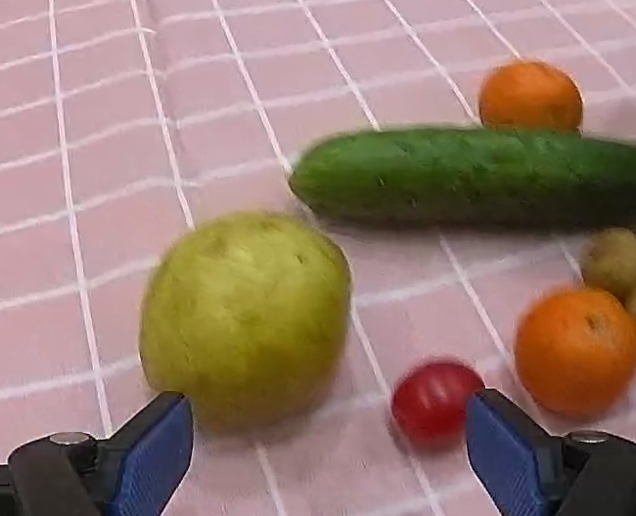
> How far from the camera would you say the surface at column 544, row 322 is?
approximately 22.6 cm
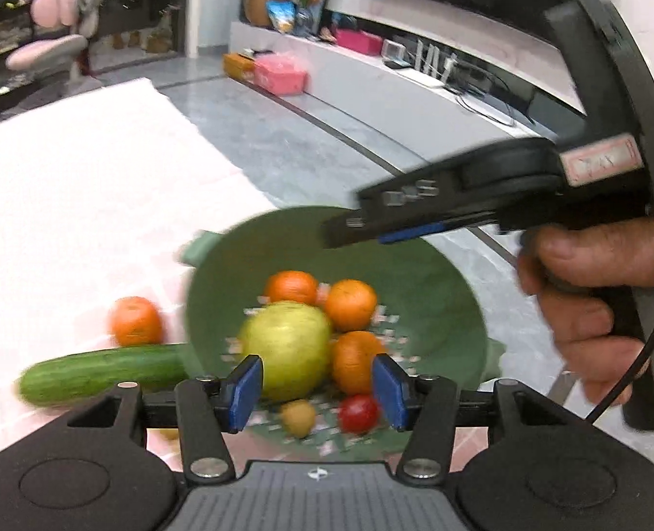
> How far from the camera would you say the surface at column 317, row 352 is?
approximately 21.8 cm
